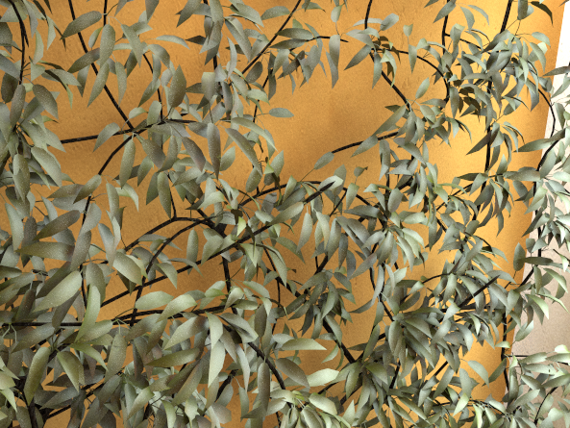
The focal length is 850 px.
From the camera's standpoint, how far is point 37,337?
1.26 m

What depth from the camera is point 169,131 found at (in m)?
1.23

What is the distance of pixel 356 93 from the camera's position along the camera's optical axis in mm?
2023

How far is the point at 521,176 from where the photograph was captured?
1868 mm

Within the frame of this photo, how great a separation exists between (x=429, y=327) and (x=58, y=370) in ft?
2.85

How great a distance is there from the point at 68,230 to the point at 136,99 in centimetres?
37

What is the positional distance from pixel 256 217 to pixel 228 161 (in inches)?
6.6

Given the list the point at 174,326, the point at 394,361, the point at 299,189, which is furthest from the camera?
the point at 394,361

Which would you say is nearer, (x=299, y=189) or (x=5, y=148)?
(x=5, y=148)

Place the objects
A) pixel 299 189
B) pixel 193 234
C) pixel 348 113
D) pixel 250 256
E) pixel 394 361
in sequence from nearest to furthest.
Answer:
pixel 250 256, pixel 193 234, pixel 299 189, pixel 394 361, pixel 348 113

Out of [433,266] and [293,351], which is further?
[433,266]

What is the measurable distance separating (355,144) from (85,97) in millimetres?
573

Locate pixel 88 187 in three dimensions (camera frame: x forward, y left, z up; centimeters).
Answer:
(118, 27, 4)

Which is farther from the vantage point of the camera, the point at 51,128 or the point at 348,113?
the point at 348,113

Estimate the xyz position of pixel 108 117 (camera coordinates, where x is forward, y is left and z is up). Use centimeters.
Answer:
(168, 35, 19)

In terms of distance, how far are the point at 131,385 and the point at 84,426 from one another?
0.33ft

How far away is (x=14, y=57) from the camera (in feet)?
5.18

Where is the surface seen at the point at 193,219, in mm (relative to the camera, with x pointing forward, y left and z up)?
(1619, 174, -11)

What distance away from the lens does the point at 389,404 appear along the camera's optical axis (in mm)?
1859

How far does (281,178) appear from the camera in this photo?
6.29 ft

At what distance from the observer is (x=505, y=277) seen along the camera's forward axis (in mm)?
1905

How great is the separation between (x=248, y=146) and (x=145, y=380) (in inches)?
16.9

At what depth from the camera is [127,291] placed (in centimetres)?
149
